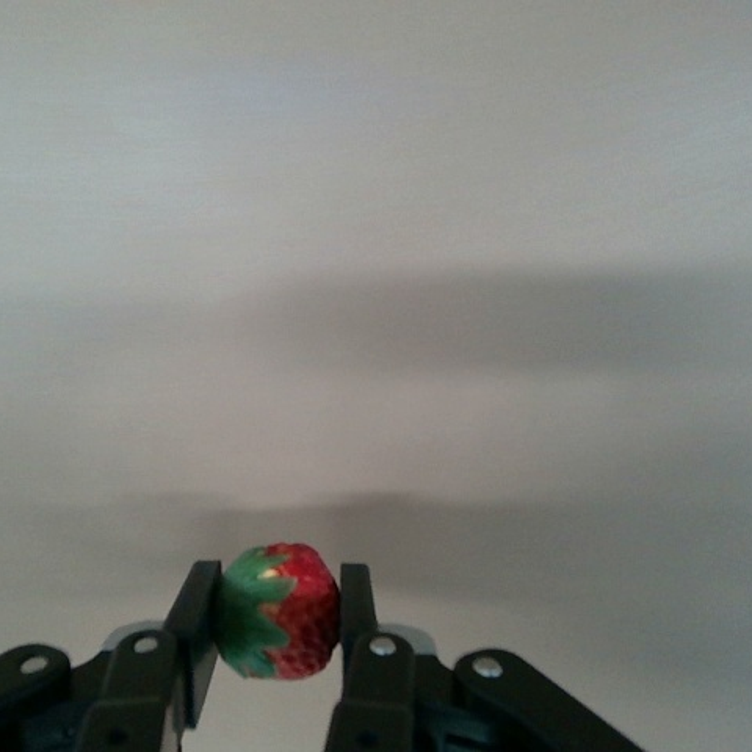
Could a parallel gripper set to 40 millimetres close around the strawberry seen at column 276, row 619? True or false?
true
